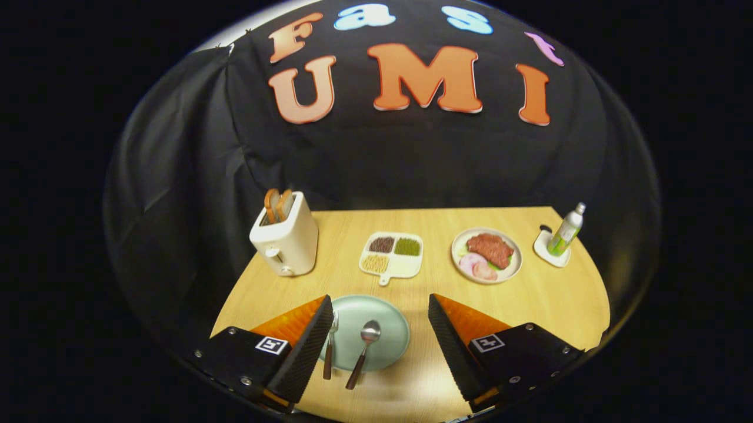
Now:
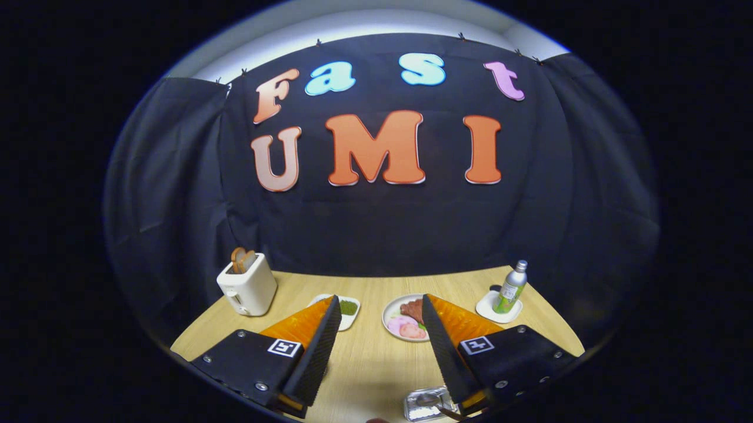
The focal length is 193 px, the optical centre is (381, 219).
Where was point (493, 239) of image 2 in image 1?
[538, 181]
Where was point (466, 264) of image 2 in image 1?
[512, 202]
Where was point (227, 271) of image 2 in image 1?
[260, 223]
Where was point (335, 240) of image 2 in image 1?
[379, 172]
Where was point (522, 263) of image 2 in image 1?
[581, 206]
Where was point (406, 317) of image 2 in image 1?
[475, 255]
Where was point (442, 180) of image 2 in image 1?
[496, 114]
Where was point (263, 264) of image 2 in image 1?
[303, 205]
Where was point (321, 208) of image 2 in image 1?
[363, 137]
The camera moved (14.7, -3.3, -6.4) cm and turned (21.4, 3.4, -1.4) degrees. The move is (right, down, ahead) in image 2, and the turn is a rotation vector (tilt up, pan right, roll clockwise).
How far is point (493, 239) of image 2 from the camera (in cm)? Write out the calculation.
In image 1: (538, 181)
Lens distortion: too large to triangulate
Depth ≈ 71.9 cm
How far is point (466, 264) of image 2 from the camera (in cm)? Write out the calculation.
In image 1: (512, 202)
Lens distortion: too large to triangulate
Depth ≈ 76.7 cm
